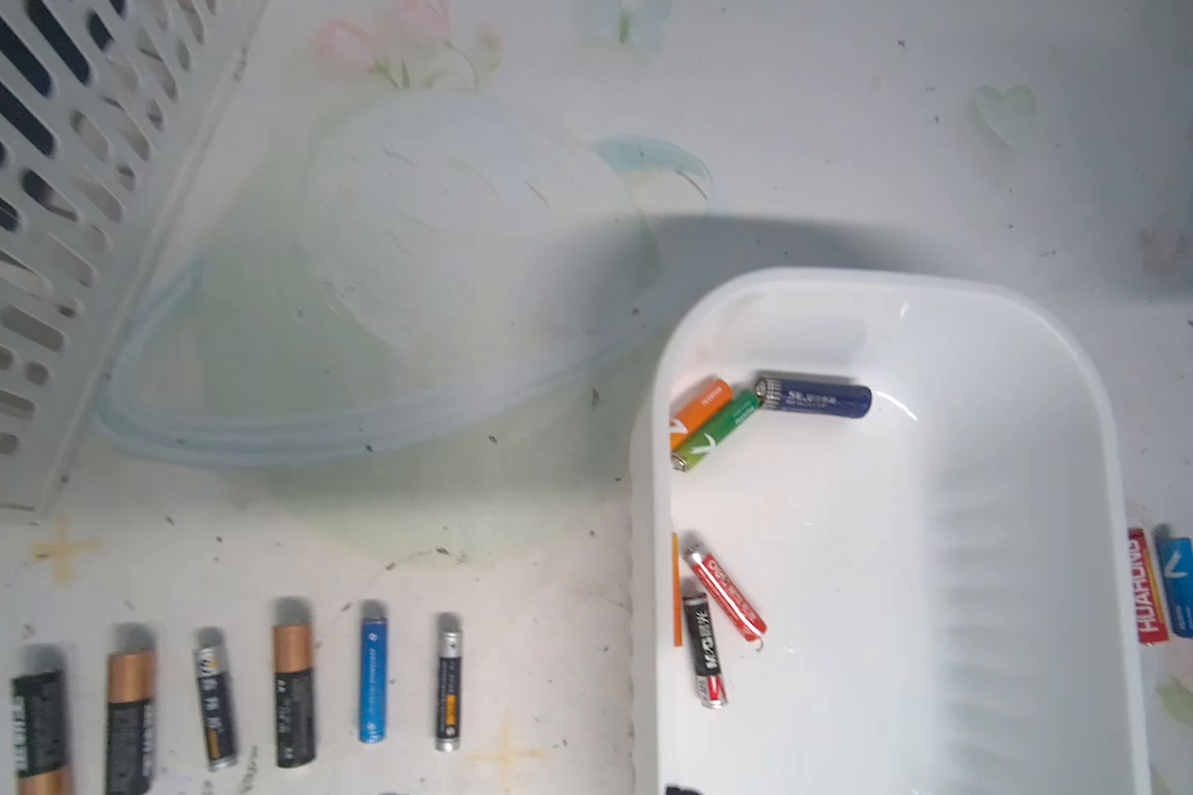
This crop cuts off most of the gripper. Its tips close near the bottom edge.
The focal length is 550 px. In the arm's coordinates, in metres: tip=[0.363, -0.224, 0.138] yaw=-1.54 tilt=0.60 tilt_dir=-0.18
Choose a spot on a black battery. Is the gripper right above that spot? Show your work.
Black battery: at (704, 645)
Where the gripper would land: (496, 650)
Gap right in the picture ≈ 0.082 m
Gap up in the picture ≈ 0.001 m
Picture right, in the arm's axes = (cos(yaw), sin(yaw)) = (cos(-1.54), sin(-1.54)) = (0.031, -1.000)
Picture up, in the arm's axes = (-sin(yaw), cos(yaw)) = (1.000, 0.031)
Move = gap right · picture right + gap up · picture up = 0.082 · (0.031, -1.000) + 0.001 · (1.000, 0.031) = (0.004, -0.082) m
New position = tip + move = (0.363, -0.224) + (0.004, -0.082) = (0.367, -0.306) m
Distance to move = √(0.004² + (-0.082)²) = 0.082 m
Lined up (within 0.02 m)? 0.082 ≥ 0.02, so no
